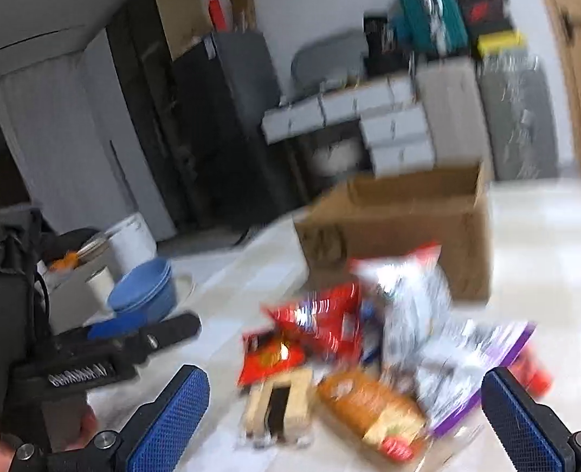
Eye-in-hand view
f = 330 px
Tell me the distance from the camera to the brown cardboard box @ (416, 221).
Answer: around 310 mm
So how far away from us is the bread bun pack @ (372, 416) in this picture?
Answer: around 211 mm
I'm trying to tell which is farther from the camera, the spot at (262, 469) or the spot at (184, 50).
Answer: the spot at (184, 50)
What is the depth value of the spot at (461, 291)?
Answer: around 311 mm
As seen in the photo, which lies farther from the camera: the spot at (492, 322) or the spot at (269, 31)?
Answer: the spot at (269, 31)
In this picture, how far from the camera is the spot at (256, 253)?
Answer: around 711 mm
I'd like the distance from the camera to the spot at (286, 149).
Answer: around 2464 mm
